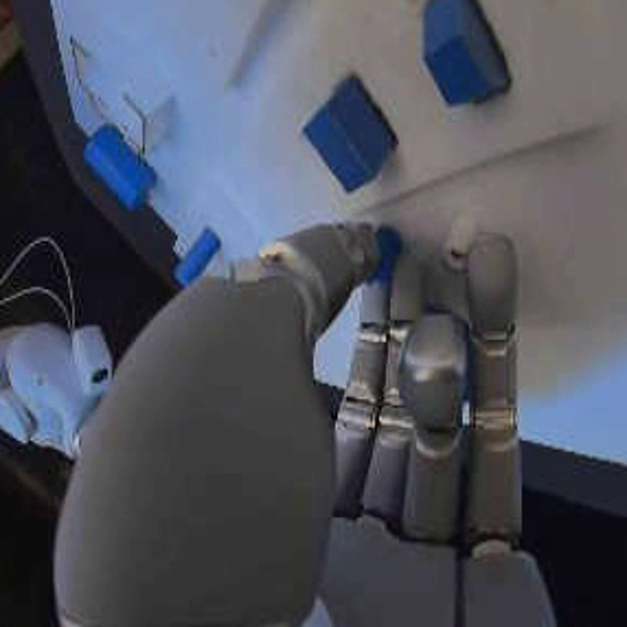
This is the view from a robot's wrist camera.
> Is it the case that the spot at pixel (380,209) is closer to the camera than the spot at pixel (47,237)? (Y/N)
Y
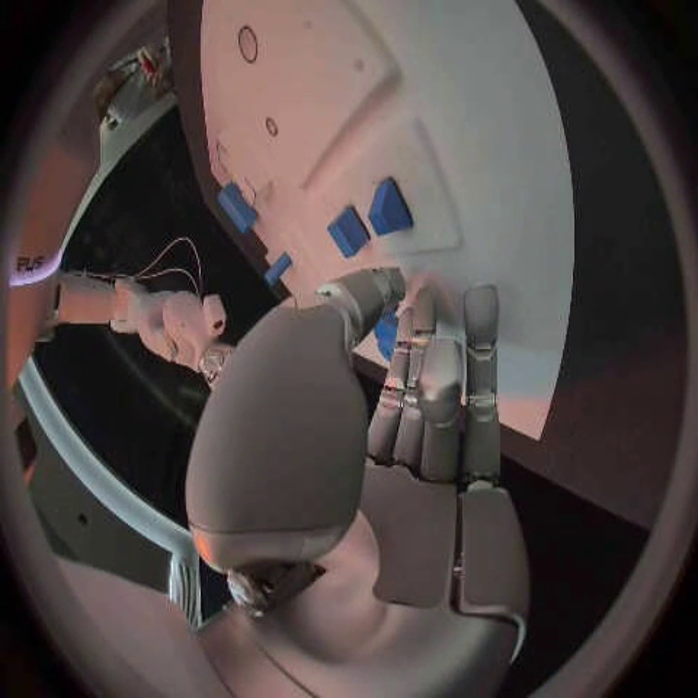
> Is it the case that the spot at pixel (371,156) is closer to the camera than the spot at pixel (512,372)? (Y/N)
Y
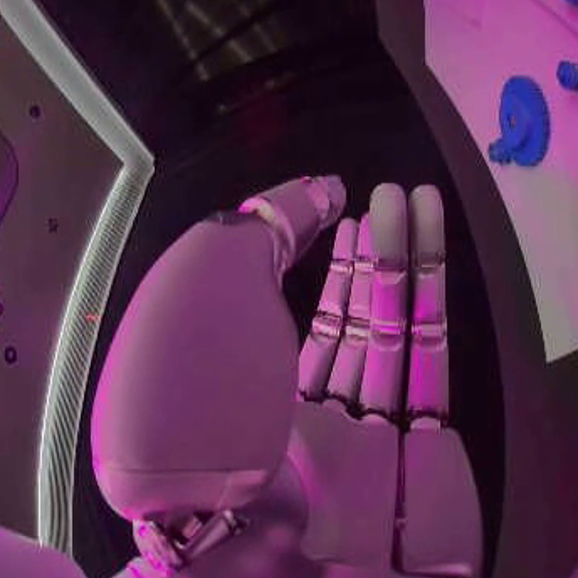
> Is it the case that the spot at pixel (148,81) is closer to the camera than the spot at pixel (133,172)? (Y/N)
Y
